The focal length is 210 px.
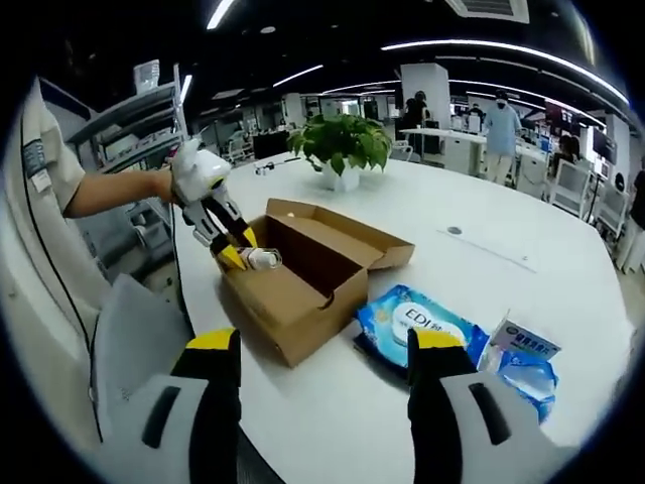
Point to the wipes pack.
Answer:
(418, 328)

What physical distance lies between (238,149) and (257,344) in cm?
551.0

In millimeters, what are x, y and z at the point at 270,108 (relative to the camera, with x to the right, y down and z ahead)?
(-1611, -3962, 5458)

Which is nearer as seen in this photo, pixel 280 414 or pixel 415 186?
pixel 280 414

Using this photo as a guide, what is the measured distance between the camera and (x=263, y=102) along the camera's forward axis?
5.298 metres

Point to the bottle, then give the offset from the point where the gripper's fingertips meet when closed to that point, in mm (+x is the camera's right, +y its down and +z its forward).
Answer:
[257,259], offset (-106, -25, 165)

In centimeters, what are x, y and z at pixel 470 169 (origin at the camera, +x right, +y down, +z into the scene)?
(210.0, -98.3, 240.2)

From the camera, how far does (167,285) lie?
154.7 centimetres

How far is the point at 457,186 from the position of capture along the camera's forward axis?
2.384 ft

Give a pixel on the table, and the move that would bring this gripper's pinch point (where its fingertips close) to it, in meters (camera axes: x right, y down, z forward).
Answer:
(333, 403), offset (0.001, 0.150, 0.077)

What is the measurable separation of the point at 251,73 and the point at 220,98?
4.944ft

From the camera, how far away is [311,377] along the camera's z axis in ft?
0.788

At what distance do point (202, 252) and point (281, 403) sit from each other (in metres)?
0.485

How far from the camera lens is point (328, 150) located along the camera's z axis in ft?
2.176

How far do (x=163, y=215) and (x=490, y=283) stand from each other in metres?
1.364

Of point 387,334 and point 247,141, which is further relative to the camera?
point 247,141

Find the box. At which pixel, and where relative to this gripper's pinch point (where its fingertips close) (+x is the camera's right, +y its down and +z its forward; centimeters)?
(302,277), offset (-5.2, 2.2, 28.3)

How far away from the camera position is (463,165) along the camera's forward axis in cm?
238.9

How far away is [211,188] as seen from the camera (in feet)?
0.833

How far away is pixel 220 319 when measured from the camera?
33.9cm

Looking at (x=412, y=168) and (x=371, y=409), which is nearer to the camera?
(x=371, y=409)
